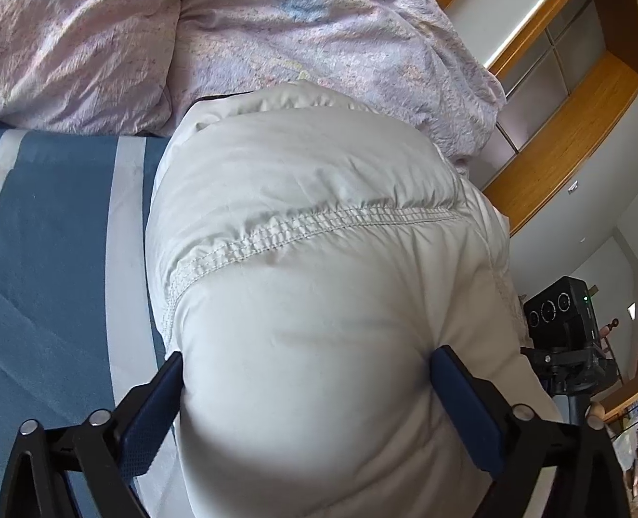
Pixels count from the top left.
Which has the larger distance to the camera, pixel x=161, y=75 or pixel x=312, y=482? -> Pixel x=161, y=75.
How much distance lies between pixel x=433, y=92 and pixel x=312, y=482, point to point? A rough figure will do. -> 17 inches.
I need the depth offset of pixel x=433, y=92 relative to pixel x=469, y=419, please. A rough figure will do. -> 11 inches.
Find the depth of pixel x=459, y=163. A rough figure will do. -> 19 inches.
